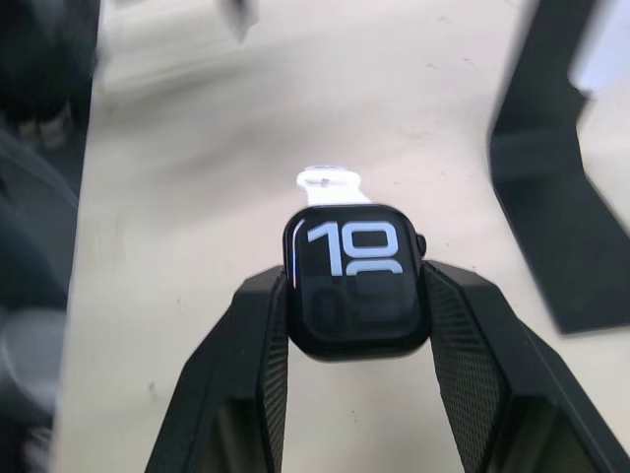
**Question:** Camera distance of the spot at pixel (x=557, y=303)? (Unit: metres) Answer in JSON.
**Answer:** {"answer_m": 0.165}

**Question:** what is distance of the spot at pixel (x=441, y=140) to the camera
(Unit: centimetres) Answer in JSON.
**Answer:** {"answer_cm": 24.4}

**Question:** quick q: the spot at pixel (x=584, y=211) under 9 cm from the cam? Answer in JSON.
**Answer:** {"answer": false}

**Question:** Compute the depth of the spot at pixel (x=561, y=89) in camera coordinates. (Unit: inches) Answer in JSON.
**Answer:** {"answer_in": 7.5}

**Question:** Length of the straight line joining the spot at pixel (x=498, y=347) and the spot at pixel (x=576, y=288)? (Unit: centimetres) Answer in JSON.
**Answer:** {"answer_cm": 13.6}

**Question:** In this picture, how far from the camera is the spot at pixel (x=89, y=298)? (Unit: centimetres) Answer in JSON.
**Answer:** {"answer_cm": 21.0}

